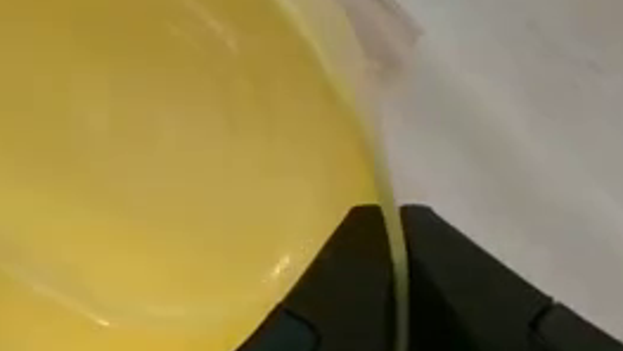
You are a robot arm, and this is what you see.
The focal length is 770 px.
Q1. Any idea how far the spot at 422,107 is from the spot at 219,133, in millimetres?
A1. 188 millimetres.

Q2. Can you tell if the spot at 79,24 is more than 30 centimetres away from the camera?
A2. No.

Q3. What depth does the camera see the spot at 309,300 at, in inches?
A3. 3.0 inches.

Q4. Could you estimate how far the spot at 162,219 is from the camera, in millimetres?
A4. 151 millimetres.

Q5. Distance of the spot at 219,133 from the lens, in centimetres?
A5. 14.3 centimetres.

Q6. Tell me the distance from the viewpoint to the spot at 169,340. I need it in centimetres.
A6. 15.3 centimetres.

